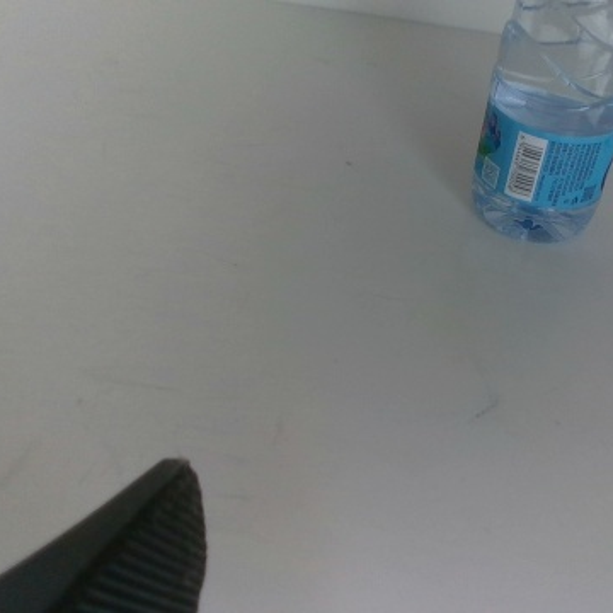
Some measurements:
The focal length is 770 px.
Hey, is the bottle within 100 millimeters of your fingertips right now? no
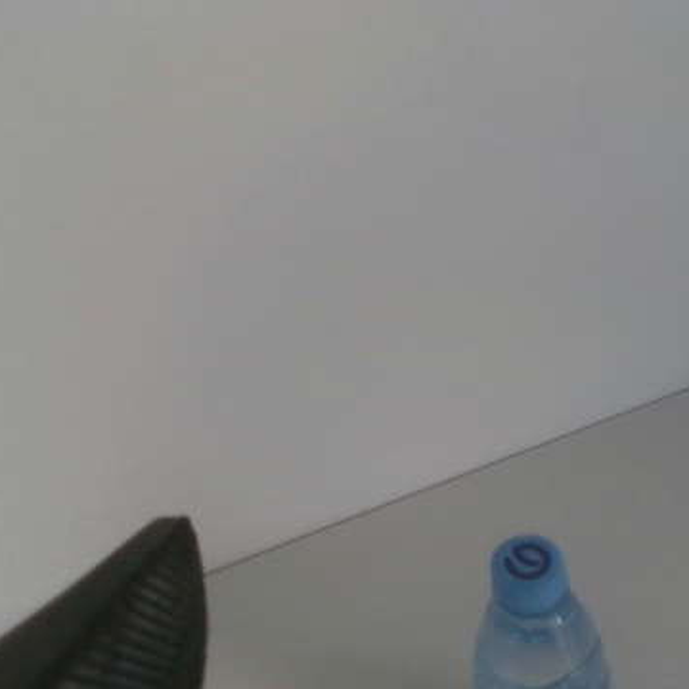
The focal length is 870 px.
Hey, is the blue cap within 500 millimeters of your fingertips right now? yes
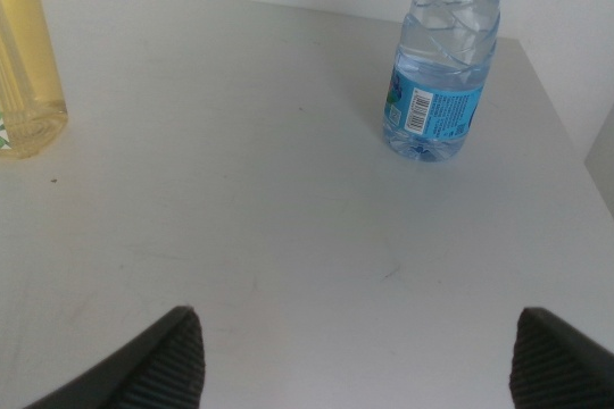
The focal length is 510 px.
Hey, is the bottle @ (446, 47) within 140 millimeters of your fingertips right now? no
